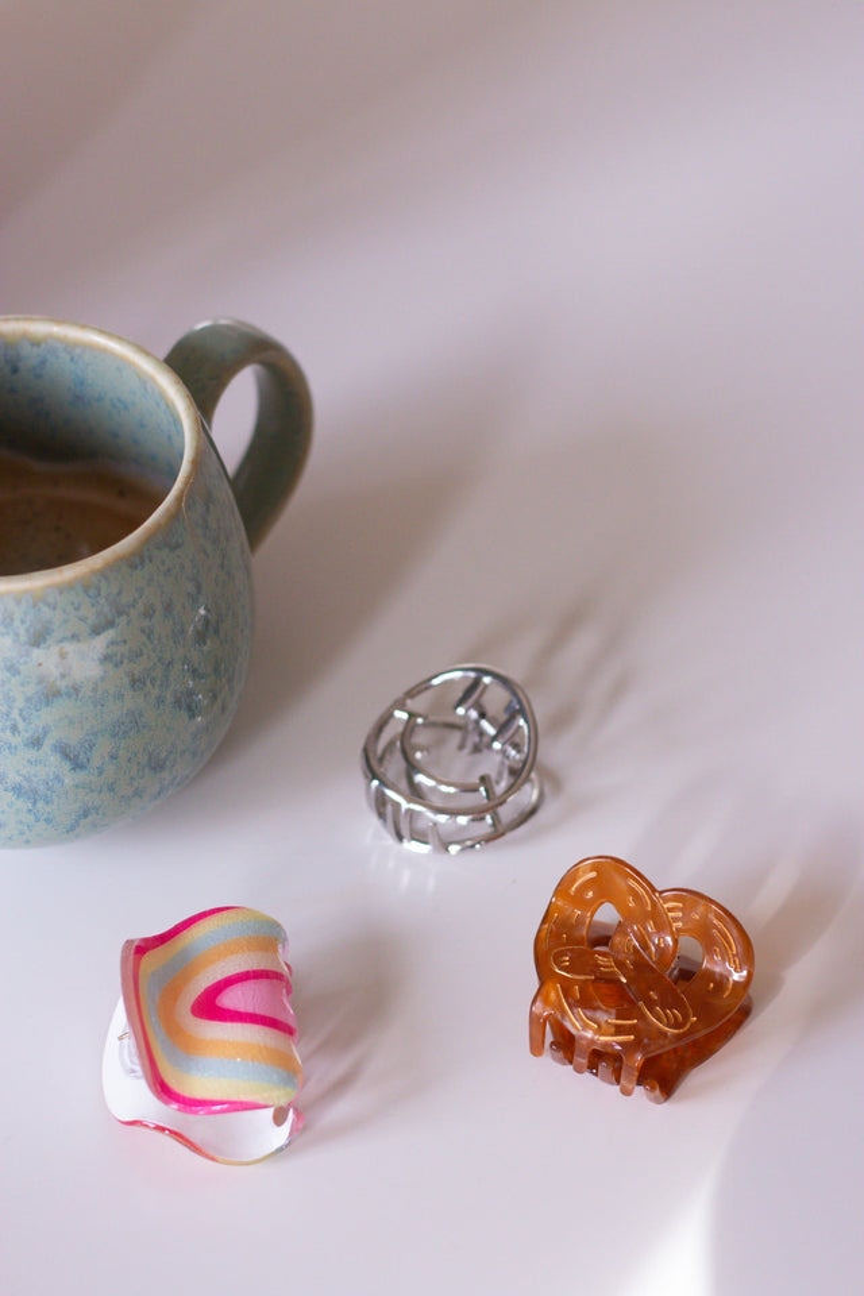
### 5 cm wide hole, the rainbow striped hair clip located at (208, 1037) pass or not
Options: No | Yes
Yes

### Ignore everything else; how wide is the silver hair clip located at (454, 760)?
Options: 1.5 cm | 4.2 cm | 2.5 cm
4.2 cm

### Looking at the picture, what's the actual width of the pretzel-shaped hair clip located at (637, 978)?
Options: 9.9 cm | 4.8 cm
4.8 cm

### what depth is the rainbow striped hair clip located at (208, 1037) at
Options: 28.3 cm | 44.7 cm | 17.9 cm
44.7 cm

